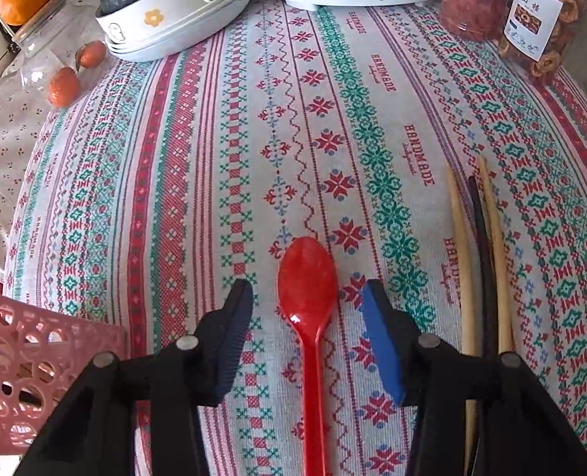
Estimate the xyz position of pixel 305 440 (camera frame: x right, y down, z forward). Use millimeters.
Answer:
(4, 93, 109)

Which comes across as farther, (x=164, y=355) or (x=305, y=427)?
(x=305, y=427)

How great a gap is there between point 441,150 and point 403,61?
0.262 feet

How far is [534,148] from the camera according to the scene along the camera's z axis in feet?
0.42

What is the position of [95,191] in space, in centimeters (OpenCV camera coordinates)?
(-15.1, -3.2, 18.0)

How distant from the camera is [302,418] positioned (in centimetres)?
11.3

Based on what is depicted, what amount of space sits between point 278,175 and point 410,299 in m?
0.09

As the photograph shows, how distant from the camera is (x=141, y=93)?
0.21 metres

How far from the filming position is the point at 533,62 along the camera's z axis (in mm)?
126

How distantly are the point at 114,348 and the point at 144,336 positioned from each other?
0.02 meters

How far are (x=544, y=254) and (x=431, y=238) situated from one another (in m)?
0.07

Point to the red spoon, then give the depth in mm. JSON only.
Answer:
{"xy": [309, 318], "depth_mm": 123}

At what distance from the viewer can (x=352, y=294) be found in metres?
0.13

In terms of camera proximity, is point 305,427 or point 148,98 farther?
point 148,98

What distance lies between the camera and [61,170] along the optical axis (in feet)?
0.66

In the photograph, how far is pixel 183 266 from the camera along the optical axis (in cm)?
14.9

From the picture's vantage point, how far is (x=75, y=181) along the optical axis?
18.9 centimetres

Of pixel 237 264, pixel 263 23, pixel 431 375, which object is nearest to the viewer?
pixel 431 375

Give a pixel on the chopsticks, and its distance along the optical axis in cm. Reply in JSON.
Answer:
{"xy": [484, 257], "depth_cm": 11.8}

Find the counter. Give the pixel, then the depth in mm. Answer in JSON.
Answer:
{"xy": [177, 177], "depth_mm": 169}
